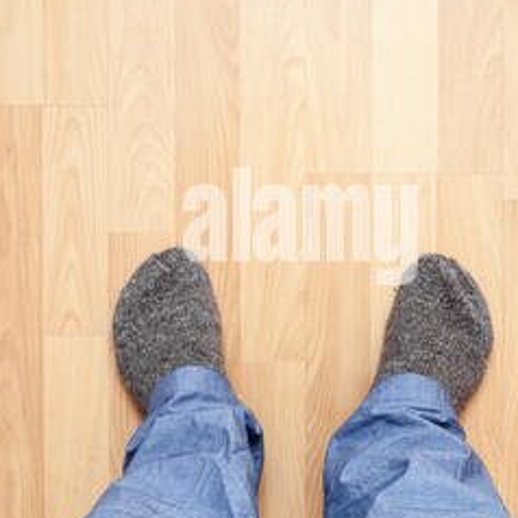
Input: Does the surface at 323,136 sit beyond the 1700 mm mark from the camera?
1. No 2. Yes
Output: 1.
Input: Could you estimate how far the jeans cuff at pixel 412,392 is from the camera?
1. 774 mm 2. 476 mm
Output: 1.
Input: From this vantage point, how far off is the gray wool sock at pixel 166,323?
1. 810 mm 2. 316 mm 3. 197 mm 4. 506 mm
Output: 1.
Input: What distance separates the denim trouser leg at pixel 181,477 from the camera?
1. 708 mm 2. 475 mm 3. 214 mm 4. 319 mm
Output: 1.
